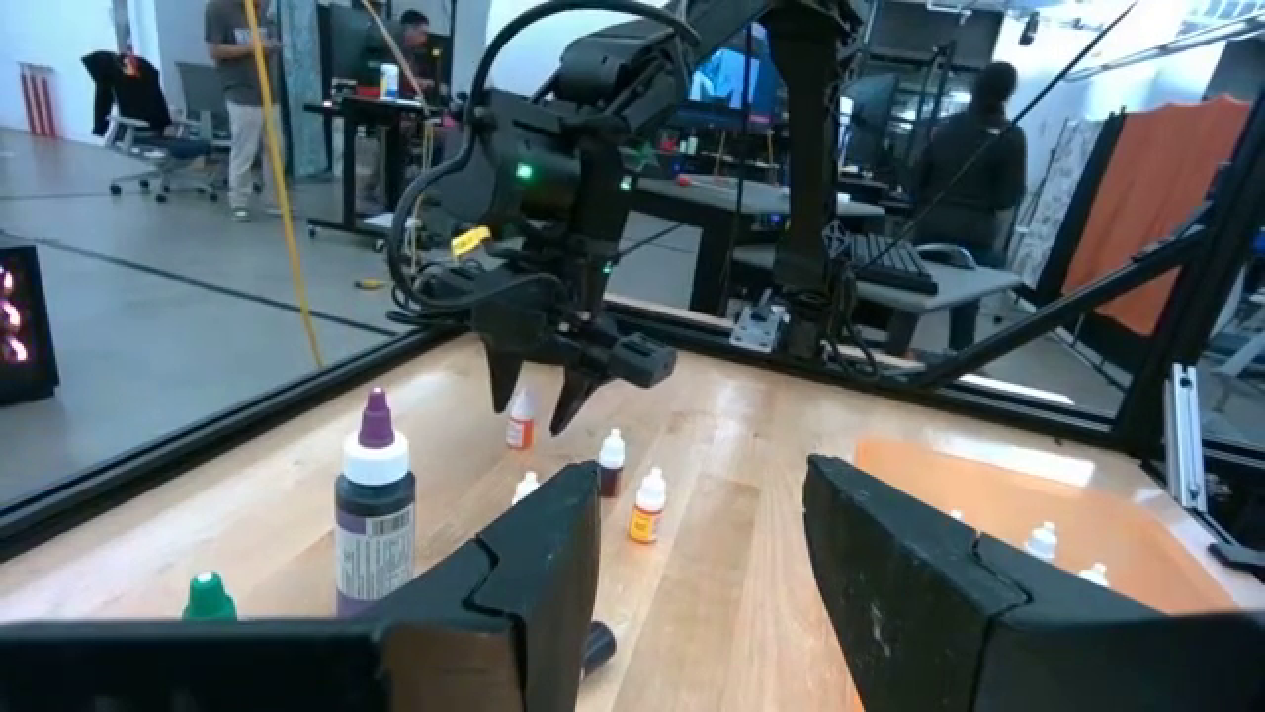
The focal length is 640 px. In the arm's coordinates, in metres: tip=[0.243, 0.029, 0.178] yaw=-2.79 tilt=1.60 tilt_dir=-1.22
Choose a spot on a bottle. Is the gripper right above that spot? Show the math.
Bottle: pixel (376, 491)
Going straight down, the gripper lands: below the image
Gap right in the image: about -0.107 m
Gap up in the image: about 0.148 m
Image right, in the arm's axes = (cos(yaw), sin(yaw)) = (cos(-2.79), sin(-2.79)) = (-0.939, -0.344)
Image up, in the arm's axes = (-sin(yaw), cos(yaw)) = (0.344, -0.939)
Move = gap right * image right + gap up * image up = -0.107 * (-0.939, -0.344) + 0.148 * (0.344, -0.939) = (0.151, -0.102) m
Goal = tip + move = (0.243, 0.029) + (0.151, -0.102) = (0.394, -0.073) m
Length of the move = sqrt(0.151^2 + (-0.102)^2) = 0.182 m
Lined up (within 0.02 m)? 0.182 >= 0.02, so no
